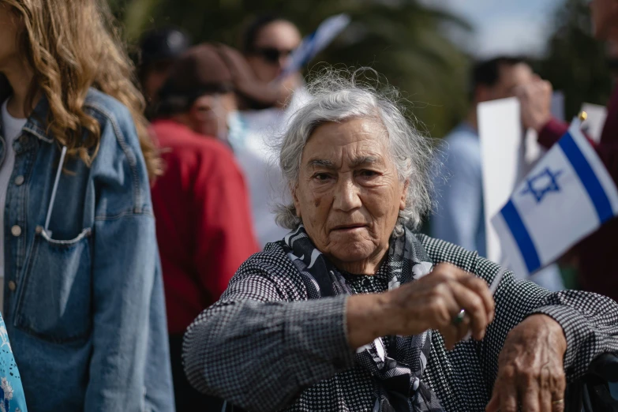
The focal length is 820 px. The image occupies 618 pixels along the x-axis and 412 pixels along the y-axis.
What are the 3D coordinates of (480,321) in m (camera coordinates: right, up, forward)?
(0.40, -0.27, 1.93)

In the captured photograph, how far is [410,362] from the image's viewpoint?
7.78 feet

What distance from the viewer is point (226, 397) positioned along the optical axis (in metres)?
2.05

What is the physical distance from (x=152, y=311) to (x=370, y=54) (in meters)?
9.60

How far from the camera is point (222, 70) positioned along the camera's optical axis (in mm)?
4430

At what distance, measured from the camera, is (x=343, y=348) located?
6.43 ft

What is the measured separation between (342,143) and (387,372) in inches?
27.3

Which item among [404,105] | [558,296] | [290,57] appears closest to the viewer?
[558,296]

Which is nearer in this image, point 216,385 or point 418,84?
point 216,385

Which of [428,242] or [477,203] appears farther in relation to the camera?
[477,203]

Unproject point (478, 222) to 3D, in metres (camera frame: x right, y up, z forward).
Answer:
(1.04, -0.10, 5.04)

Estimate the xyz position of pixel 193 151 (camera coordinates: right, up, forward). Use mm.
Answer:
(-538, 256, 3828)

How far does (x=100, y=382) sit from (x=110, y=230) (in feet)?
1.62

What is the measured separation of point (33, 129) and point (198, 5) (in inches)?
357

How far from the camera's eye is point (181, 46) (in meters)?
5.18

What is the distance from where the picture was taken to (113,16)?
3.31 m

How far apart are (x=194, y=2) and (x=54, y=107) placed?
29.8 feet

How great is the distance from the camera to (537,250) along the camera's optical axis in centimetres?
384

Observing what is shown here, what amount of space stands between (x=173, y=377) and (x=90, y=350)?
116cm

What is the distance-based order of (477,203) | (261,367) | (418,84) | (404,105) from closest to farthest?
1. (261,367)
2. (404,105)
3. (477,203)
4. (418,84)

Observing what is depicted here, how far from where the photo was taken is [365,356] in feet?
7.53

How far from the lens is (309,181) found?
8.29ft

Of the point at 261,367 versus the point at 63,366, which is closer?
the point at 261,367
